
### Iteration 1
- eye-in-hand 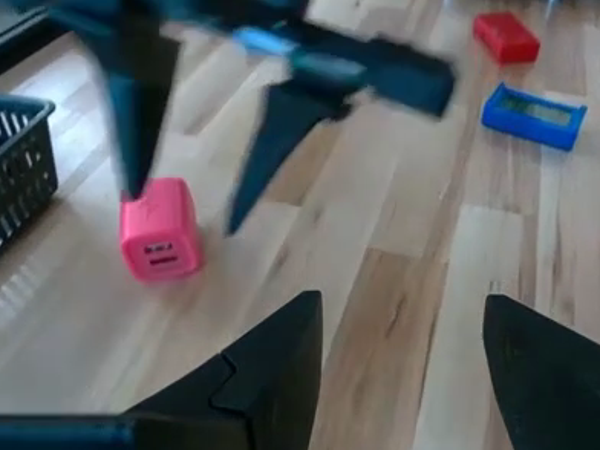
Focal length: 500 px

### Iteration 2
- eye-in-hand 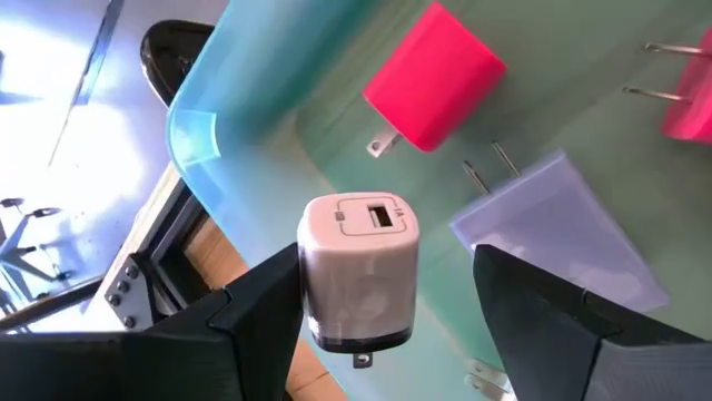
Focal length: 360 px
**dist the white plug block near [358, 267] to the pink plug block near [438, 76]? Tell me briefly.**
Around 73 mm.

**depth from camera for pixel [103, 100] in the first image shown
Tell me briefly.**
383 mm from the camera.

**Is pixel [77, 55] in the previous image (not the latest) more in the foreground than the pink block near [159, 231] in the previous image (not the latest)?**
nope

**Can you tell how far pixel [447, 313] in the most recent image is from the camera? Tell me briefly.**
Around 173 mm.

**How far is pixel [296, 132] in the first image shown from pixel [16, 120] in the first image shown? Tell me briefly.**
Straight line: 181 mm.

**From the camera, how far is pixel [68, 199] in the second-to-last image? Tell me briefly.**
About 306 mm.

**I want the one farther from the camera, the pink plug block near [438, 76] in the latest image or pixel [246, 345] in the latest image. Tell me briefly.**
The pink plug block near [438, 76] in the latest image, it's more distant.

